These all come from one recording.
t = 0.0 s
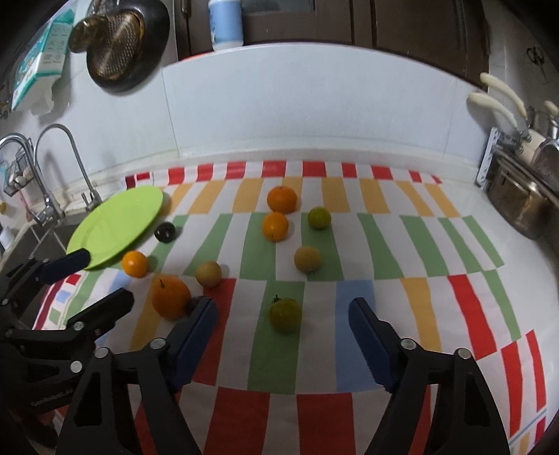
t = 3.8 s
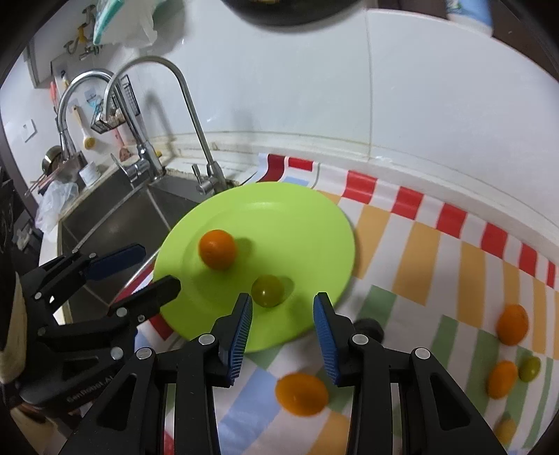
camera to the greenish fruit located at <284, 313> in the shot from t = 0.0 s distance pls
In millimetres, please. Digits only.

167

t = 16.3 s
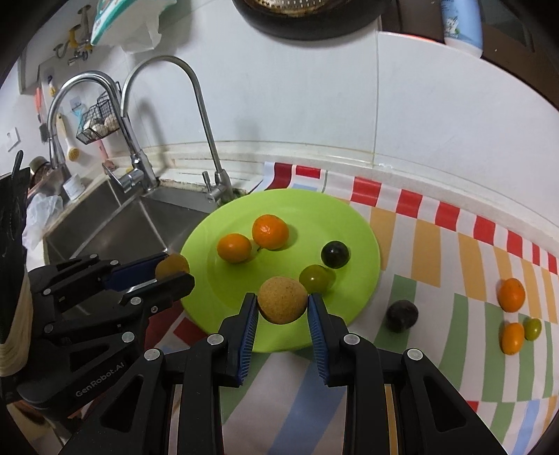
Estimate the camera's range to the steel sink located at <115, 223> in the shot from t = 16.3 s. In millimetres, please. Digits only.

389

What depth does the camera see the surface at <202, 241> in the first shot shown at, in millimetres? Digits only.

266

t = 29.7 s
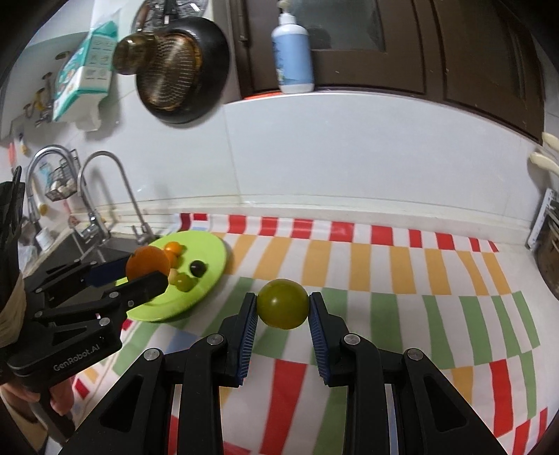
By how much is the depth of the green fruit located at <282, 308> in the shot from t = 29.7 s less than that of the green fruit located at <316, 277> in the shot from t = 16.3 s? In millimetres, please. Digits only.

80

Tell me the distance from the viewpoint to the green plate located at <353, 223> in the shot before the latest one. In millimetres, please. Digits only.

243

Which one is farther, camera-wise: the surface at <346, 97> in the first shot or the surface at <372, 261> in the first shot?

surface at <346, 97> in the first shot

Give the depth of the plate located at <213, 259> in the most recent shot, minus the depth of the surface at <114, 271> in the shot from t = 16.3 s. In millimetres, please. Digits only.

226

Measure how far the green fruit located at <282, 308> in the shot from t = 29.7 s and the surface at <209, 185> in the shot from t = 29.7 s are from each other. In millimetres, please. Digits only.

396

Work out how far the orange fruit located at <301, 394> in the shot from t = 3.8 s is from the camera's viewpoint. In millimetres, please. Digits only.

114

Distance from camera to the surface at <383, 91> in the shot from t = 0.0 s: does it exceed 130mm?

Yes

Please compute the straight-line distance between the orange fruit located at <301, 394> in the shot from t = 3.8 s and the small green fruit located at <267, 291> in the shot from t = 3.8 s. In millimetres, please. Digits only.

88

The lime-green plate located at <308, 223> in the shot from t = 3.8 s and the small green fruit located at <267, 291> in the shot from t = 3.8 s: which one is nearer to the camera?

small green fruit

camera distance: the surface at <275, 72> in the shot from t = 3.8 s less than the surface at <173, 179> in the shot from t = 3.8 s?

Yes

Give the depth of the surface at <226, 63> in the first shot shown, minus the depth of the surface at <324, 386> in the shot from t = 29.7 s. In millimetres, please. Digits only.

93

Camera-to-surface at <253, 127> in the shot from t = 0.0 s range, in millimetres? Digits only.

367

